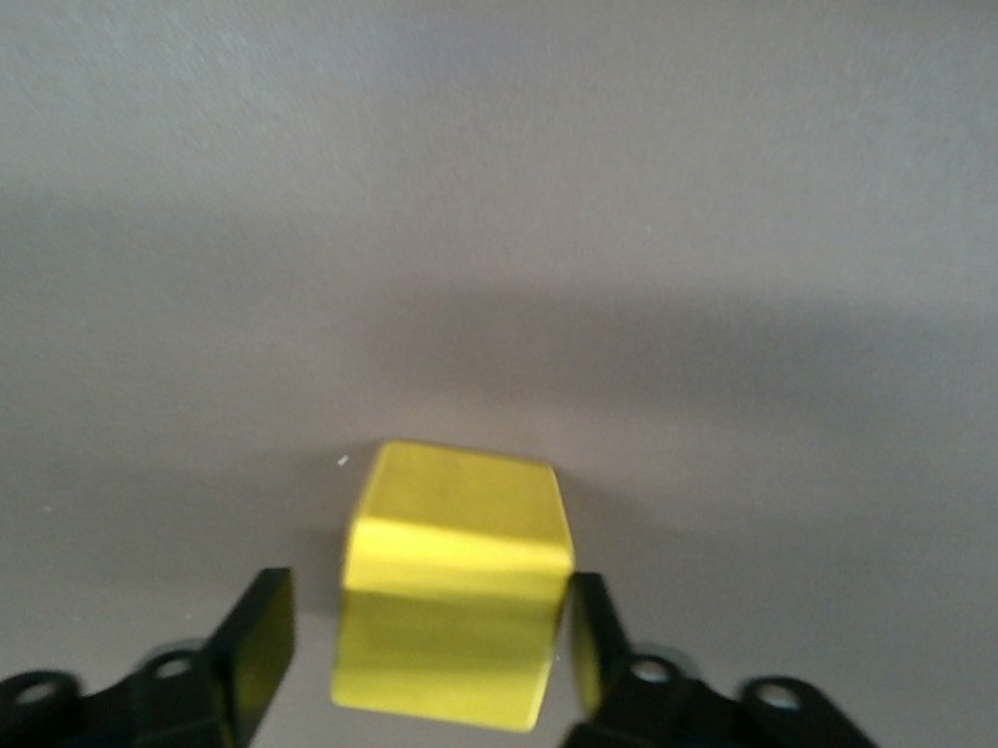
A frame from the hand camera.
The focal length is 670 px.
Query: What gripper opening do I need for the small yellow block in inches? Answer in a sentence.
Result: Measured across, the small yellow block comes to 2 inches.
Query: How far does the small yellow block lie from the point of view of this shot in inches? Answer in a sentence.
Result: The distance from the camera to the small yellow block comes out to 6 inches.
